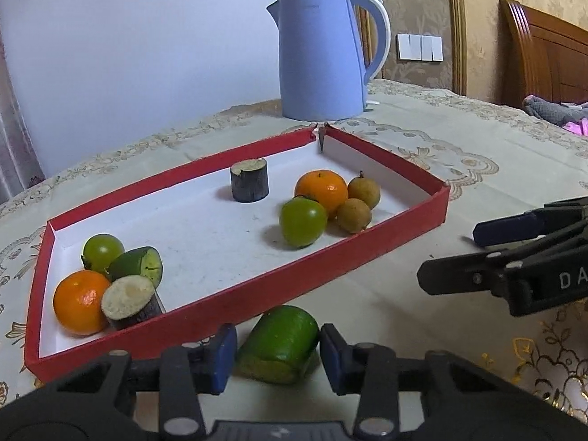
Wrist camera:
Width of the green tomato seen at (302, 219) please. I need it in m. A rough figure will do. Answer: 0.03 m
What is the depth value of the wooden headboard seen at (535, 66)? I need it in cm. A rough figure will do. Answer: 83 cm
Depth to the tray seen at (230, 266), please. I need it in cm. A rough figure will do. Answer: 23 cm
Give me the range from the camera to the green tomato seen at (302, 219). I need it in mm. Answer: 226 mm
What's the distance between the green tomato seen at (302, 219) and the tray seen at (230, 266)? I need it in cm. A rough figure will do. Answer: 6 cm
